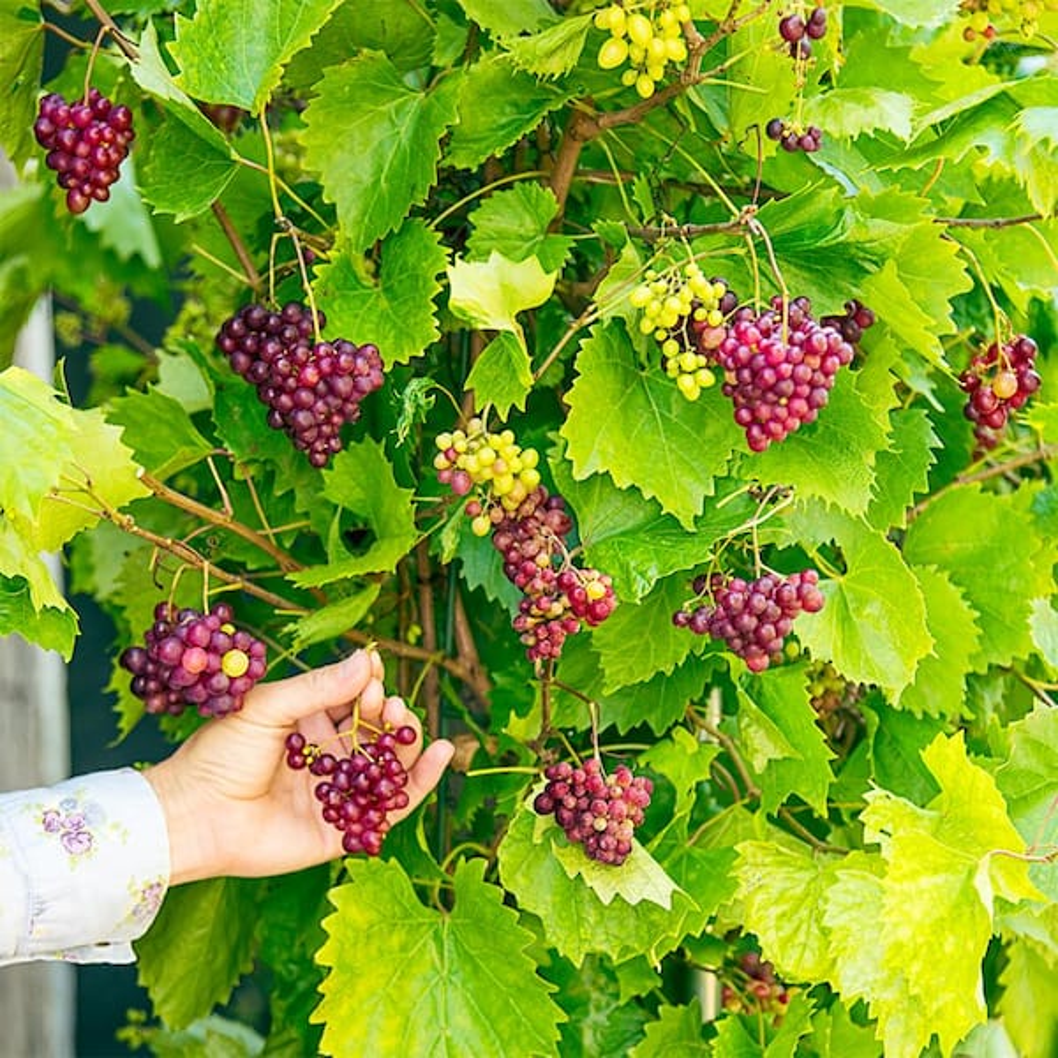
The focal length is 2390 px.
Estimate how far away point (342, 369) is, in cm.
151.2
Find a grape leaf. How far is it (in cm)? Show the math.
Location: (644, 427)
Endpoints: (577, 364), (713, 492)
Span in pixels = √((713 − 577)² + (492 − 364)²) = 187 px
True span ≈ 12.0 cm
Distance = focal length × true span / span in pixels = 2390 × 12.0 / 187 = 153.4 cm
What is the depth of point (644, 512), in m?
1.579
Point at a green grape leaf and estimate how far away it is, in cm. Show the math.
Location: (589, 912)
Endpoints: (501, 877), (702, 924)
Span in pixels = √((702 − 501)² + (924 − 877)²) = 206 px
True span ≈ 14.0 cm
Distance = focal length × true span / span in pixels = 2390 × 14.0 / 206 = 162.4 cm
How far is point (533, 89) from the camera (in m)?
1.580
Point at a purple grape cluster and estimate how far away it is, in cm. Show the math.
Location: (547, 575)
Endpoints: (524, 499), (561, 651)
Span in pixels = √((561 − 524)² + (651 − 499)²) = 156 px
True span ≈ 9.9 cm
Distance = focal length × true span / span in pixels = 2390 × 9.9 / 156 = 151.7 cm
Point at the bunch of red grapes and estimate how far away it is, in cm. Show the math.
Location: (300, 374)
Endpoints: (238, 312), (351, 422)
Span in pixels = √((351 − 238)² + (422 − 312)²) = 158 px
True span ≈ 10.1 cm
Distance = focal length × true span / span in pixels = 2390 × 10.1 / 158 = 152.8 cm
